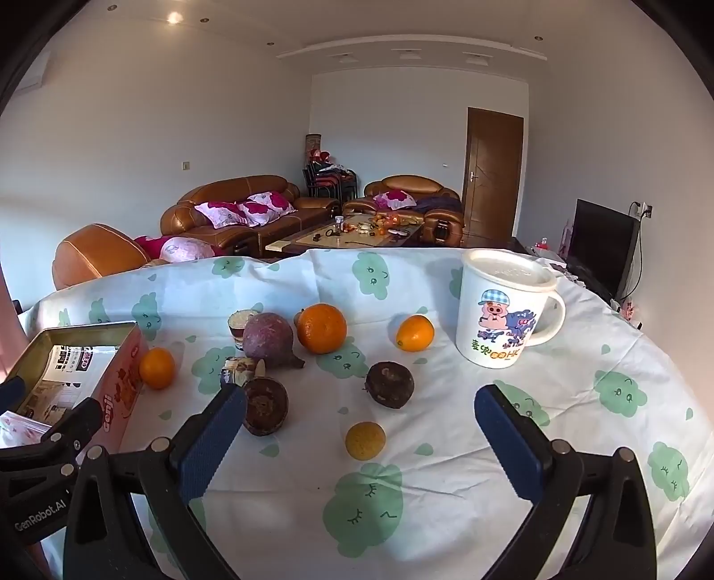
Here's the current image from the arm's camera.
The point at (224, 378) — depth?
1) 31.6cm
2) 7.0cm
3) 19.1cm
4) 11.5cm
3)
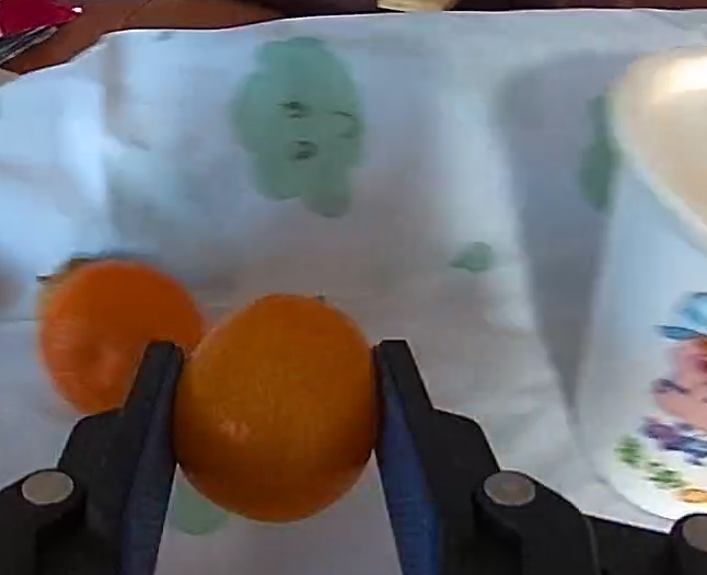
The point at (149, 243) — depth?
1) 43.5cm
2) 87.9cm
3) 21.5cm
3)
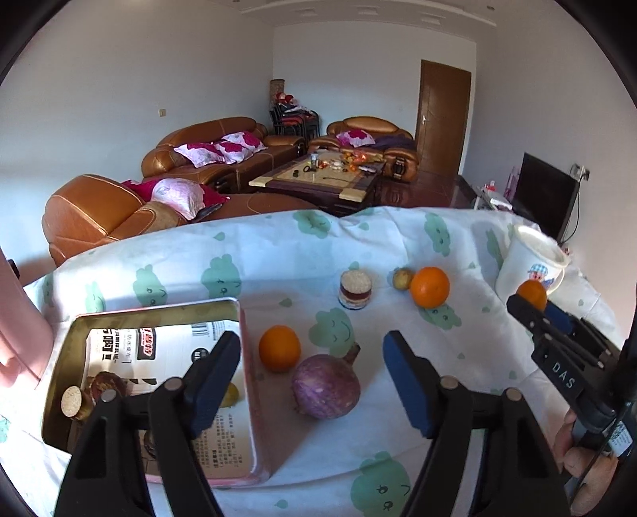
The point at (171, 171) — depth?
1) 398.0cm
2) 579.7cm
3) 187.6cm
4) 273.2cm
3)
